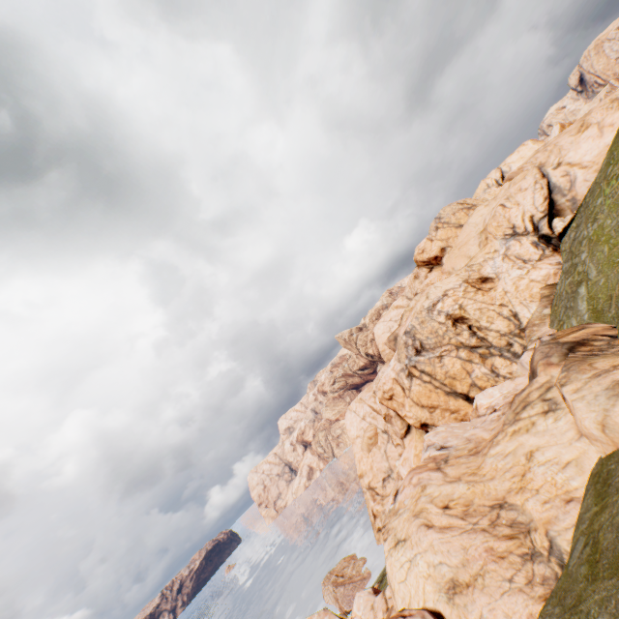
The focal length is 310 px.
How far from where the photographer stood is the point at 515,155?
6400 centimetres

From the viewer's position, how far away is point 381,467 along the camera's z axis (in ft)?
203

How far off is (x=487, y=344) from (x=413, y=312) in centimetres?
1040

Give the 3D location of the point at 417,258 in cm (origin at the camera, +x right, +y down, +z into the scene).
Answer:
(2162, -1018, 6206)

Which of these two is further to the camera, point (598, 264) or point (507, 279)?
point (507, 279)

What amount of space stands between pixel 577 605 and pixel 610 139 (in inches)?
1593

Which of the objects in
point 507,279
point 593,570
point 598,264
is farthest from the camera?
point 507,279

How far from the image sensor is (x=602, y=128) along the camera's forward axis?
104ft

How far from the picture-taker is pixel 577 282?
24.0 m

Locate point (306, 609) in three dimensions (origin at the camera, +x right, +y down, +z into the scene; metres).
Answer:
(-0.61, 54.46, 56.12)

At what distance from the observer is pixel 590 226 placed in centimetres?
2448

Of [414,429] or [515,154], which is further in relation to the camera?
[515,154]

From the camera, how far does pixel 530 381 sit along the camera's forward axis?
2159 centimetres

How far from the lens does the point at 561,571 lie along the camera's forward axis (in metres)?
11.6

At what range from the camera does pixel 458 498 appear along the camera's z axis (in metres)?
17.2

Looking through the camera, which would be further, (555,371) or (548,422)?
(555,371)

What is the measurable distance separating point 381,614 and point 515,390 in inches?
923

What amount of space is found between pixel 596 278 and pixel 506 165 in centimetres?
5449

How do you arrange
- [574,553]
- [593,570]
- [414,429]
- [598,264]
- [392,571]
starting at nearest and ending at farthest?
[593,570], [574,553], [392,571], [598,264], [414,429]

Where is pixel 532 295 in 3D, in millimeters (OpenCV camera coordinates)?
(24783, -1559, 34406)

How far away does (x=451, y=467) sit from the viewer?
20094 millimetres

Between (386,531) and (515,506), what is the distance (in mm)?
7992

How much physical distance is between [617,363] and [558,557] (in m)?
9.54
